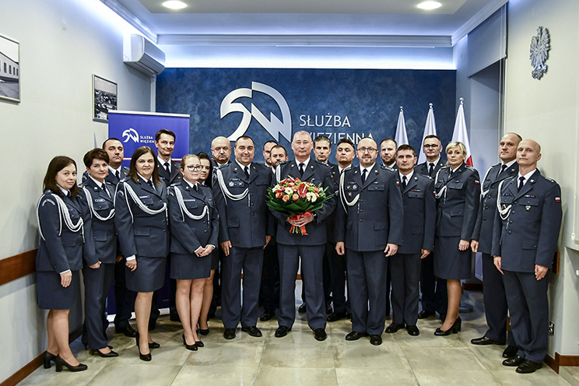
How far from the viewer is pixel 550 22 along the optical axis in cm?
438

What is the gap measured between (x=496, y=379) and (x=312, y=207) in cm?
199

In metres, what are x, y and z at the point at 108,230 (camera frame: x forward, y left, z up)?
(4.18, 1.52, -0.32)

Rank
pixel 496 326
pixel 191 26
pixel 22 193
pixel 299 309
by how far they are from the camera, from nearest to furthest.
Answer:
pixel 22 193 → pixel 496 326 → pixel 299 309 → pixel 191 26

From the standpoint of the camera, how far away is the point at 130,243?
13.4 ft

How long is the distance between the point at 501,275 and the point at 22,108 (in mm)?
4327

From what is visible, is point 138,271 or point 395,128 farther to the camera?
point 395,128

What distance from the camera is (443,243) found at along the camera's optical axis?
4.80 metres

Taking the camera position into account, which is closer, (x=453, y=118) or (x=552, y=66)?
(x=552, y=66)

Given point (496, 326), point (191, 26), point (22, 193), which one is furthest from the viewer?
point (191, 26)

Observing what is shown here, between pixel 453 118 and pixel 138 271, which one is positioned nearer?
pixel 138 271

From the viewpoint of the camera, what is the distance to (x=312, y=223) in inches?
181

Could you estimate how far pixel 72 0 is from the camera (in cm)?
489

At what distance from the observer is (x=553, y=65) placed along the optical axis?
4254mm

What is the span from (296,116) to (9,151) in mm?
4612

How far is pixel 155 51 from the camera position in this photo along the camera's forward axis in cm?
694

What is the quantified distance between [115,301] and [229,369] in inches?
64.3

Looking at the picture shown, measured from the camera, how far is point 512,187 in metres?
4.09

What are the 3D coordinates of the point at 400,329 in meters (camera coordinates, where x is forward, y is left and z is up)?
(5.05, -1.13, -1.39)

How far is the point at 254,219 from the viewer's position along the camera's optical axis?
4634 mm

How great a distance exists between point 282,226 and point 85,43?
9.41 ft

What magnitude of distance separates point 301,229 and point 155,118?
7.62 feet

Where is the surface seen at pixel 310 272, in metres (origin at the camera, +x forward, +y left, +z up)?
(4.67, -0.20, -0.75)
